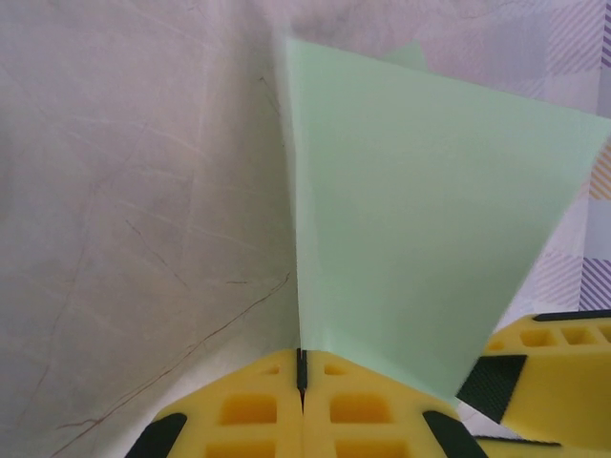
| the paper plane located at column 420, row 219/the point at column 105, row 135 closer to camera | the point at column 105, row 135 |
